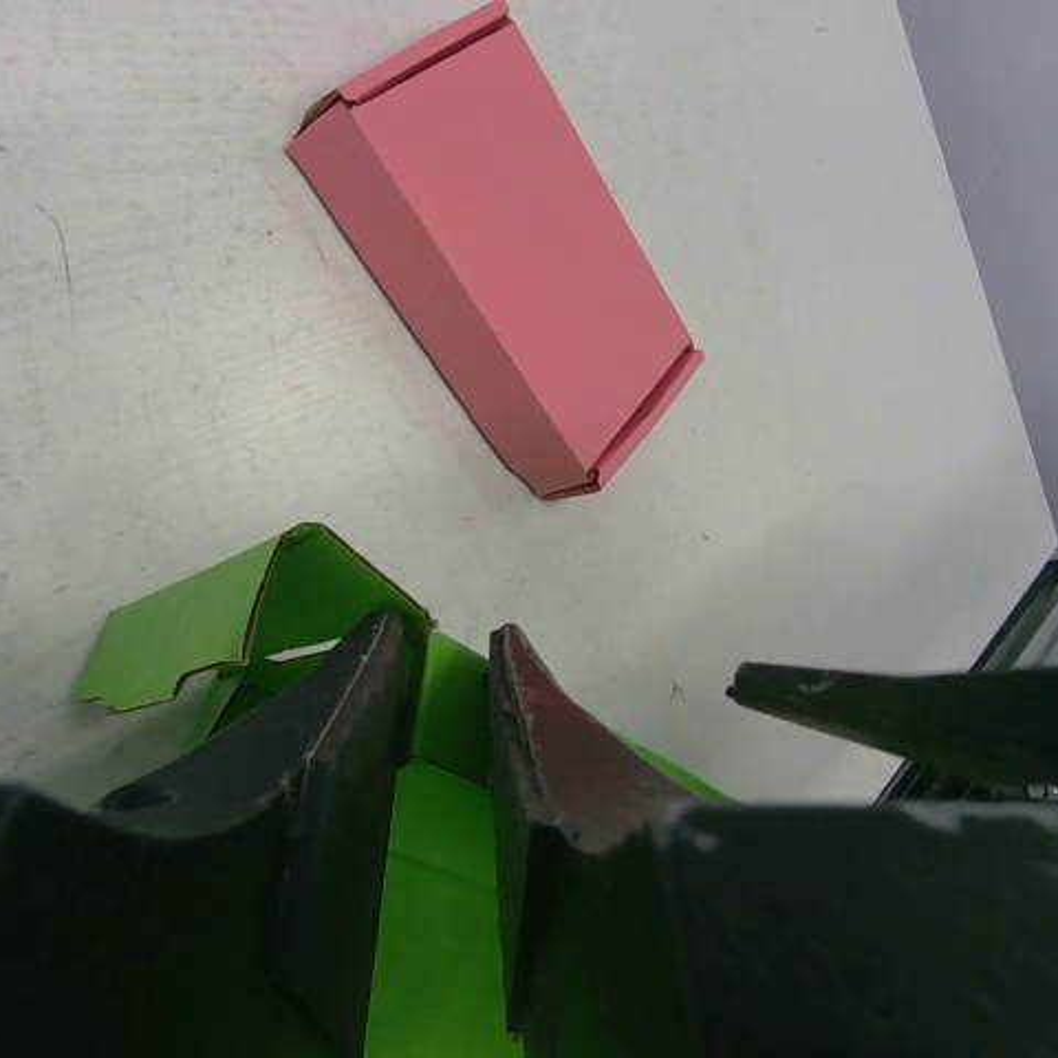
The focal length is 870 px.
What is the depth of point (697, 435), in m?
0.335
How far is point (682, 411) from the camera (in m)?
0.331
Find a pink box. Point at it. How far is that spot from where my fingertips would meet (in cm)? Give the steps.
Where the fingertips would meet: at (442, 638), depth ≈ 14.9 cm
Pink box: at (448, 164), depth ≈ 23.6 cm
Forward = object depth - fingertip depth = 23.6 - 14.9 = 8.7 cm
Right of the fingertips ≈ -0.1 cm
Down from the fingertips ≈ -12.0 cm
Straight-line distance = √(forward² + right² + down²) = √(8.7² + (-0.1)² + (-12.0)²) = 14.8 cm
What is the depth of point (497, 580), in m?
0.260
